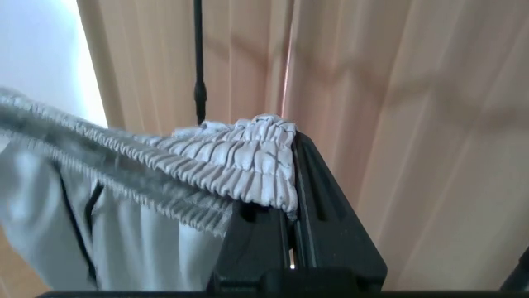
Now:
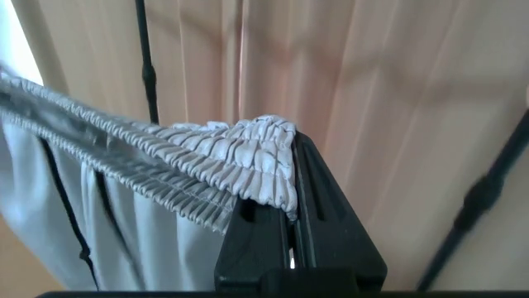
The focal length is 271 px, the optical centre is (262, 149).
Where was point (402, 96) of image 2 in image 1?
[455, 121]
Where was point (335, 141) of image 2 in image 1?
[379, 164]
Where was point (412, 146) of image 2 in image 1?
[465, 173]
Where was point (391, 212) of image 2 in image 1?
[438, 242]
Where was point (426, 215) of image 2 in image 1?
[479, 250]
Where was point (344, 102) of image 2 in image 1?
[389, 124]
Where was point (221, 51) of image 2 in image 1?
[267, 72]
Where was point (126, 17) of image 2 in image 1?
[180, 40]
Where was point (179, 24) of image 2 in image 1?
[229, 46]
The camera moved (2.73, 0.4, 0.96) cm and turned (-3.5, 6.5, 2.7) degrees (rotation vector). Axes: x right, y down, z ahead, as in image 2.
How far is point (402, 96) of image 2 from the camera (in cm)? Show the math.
In image 1: (455, 121)
Lens distortion: small
Without the rotation = (455, 121) rotated by (3.5, -6.5, -2.7) degrees = (412, 99)
Parallax in x = 412 - 402 = 10 px
Pixels from centre = 412 - 262 = 150 px
Depth = (focal length · move right - pixels from centre · move ahead) / parallax = (271 · 2.73 - 150 · 0.96) / 10 = (739.83 - 144) / 10 = 595.83 / 10 = 59.6 cm
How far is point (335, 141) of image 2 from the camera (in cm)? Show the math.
In image 1: (379, 164)
Lens distortion: small
Without the rotation = (379, 164) rotated by (3.5, -6.5, -2.7) degrees = (344, 143)
Parallax in x = 344 - 335 = 9 px, too small to triangulate
Estimated depth ≈ 74.0 cm
